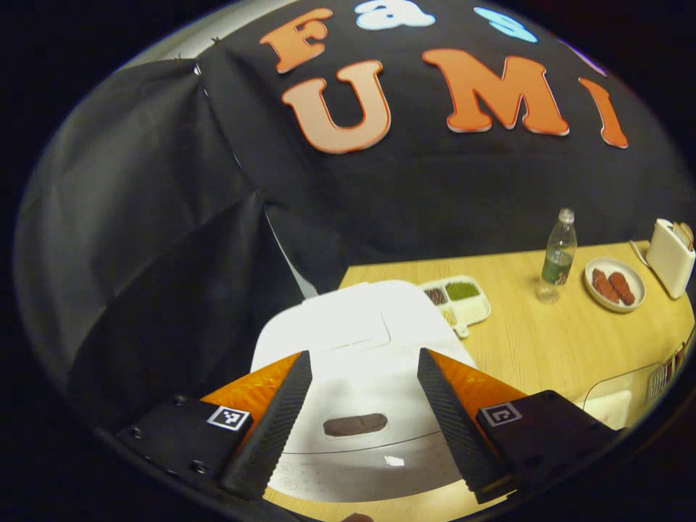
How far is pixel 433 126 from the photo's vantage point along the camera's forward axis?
0.454 metres

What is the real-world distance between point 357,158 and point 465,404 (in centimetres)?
67.2

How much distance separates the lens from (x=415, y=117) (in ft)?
1.497

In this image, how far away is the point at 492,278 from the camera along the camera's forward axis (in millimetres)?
482

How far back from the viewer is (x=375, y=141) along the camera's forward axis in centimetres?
54.8

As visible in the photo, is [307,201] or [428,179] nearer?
[428,179]

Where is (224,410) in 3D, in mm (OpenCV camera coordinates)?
(-54, 71, 67)

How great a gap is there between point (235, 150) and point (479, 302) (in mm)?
943

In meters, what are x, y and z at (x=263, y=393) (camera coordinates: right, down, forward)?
(-0.044, 0.076, 0.094)

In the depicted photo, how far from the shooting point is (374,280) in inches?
24.58

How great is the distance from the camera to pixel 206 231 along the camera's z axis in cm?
62.4

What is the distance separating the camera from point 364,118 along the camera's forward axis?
0.509 metres

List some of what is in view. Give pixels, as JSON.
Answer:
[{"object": "white rice cooker", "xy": [359, 348]}]

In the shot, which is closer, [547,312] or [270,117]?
[547,312]

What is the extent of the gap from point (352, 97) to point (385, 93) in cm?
9.1

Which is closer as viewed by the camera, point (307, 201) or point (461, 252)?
point (461, 252)

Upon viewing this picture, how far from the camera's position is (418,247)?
2.427ft

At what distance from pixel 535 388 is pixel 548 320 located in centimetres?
17.3
